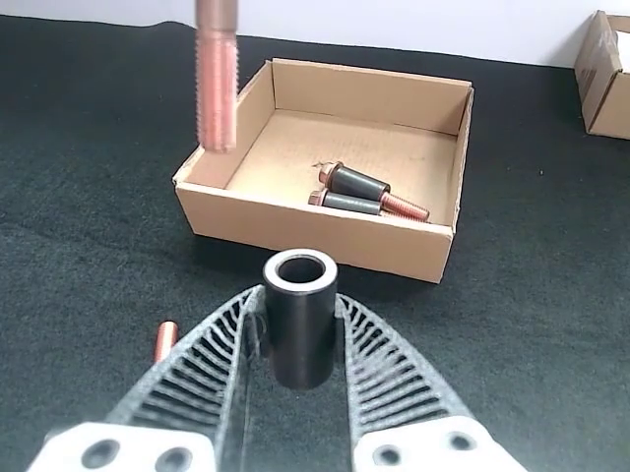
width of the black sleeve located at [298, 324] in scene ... 1.9 centimeters.
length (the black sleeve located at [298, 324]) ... 3.9 centimeters.
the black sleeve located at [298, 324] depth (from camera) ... 11.2 centimeters.
